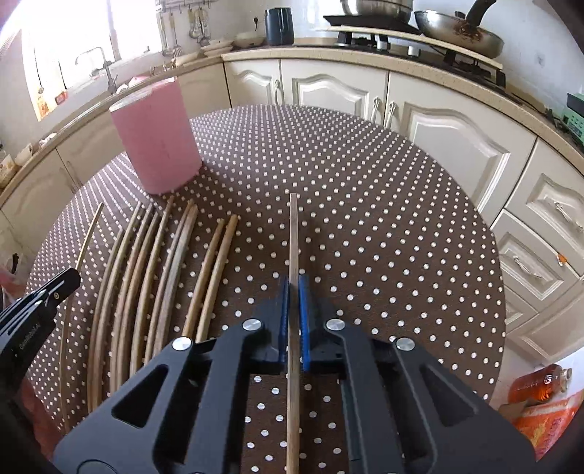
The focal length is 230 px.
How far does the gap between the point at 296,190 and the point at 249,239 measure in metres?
0.064

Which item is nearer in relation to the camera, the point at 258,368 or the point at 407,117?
the point at 258,368

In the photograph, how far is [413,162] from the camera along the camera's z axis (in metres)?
0.227

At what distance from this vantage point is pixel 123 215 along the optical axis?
7.88 inches

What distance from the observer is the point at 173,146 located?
0.192 meters

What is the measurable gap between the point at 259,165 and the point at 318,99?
564 millimetres

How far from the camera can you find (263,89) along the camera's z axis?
0.810 metres

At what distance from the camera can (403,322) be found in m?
0.116

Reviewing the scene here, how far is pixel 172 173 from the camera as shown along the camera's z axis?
0.210 meters

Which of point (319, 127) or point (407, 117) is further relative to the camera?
point (407, 117)

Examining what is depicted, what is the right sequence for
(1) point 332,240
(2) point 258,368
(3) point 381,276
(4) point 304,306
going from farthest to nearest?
(1) point 332,240, (3) point 381,276, (4) point 304,306, (2) point 258,368

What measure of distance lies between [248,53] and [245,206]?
34.05 inches

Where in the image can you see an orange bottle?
(540, 382)

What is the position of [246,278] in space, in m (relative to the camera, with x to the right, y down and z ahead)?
(-0.031, 0.036, 0.146)

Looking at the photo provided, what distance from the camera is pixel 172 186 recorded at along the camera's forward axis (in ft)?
0.718

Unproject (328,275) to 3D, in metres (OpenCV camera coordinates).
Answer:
(0.023, 0.033, 0.143)

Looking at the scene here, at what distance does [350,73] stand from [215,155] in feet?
1.644

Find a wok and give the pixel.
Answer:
(456, 32)

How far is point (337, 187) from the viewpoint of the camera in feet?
0.663
